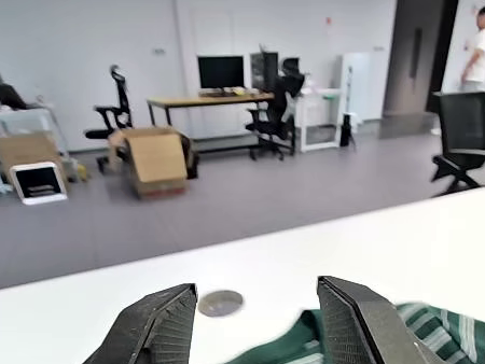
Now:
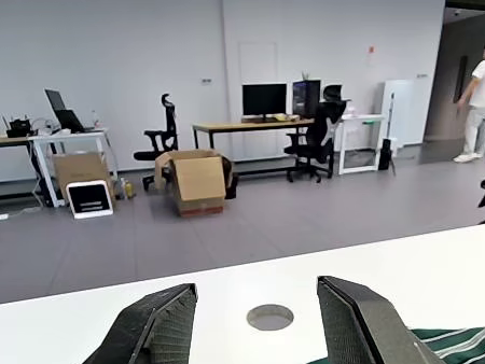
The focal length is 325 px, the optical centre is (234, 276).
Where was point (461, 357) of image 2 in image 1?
hidden
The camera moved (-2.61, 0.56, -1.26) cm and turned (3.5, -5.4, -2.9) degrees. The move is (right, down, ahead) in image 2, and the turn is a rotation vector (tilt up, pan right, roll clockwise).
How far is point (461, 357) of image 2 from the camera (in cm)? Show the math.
Match in image 1: hidden, so can't triangulate
Depth ≈ 29.4 cm
